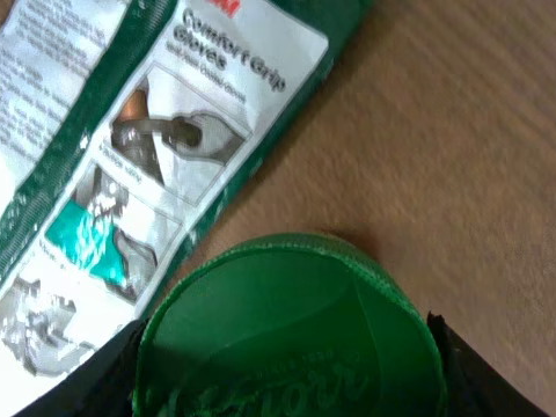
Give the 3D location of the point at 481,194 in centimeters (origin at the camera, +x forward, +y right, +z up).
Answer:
(15.2, 8.3, 0.6)

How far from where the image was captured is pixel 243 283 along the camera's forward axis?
0.078m

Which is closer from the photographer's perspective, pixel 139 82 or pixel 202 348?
pixel 202 348

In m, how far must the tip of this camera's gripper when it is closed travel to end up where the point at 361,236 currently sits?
0.075

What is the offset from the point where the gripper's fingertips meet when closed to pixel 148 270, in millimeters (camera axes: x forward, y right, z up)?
(56, -52, 10)

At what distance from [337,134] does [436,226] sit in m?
0.056

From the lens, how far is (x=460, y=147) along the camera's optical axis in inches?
6.05

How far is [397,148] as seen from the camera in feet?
0.514

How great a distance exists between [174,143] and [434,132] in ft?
0.348

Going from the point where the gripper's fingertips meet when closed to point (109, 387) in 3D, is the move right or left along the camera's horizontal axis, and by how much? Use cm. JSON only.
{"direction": "left", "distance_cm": 3.2}

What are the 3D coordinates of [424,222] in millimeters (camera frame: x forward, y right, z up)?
(155, 61, -6)

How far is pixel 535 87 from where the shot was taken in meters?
0.151

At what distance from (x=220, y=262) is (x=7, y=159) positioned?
14.1 cm

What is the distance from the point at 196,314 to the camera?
0.259 feet

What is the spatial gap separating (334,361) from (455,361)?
0.023m

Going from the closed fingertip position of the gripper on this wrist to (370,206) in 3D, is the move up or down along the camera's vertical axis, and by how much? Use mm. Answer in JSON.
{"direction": "up", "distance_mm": 35}

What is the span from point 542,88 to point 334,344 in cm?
14.3

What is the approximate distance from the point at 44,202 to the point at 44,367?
0.068 metres

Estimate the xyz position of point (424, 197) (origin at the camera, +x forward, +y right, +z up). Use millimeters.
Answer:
(155, 61, 5)

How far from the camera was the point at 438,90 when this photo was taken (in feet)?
0.509

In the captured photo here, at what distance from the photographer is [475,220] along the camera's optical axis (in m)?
0.152

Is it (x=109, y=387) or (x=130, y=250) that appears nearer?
(x=109, y=387)

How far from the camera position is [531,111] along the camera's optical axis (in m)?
0.151

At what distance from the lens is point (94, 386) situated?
66 millimetres

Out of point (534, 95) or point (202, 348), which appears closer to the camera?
point (202, 348)
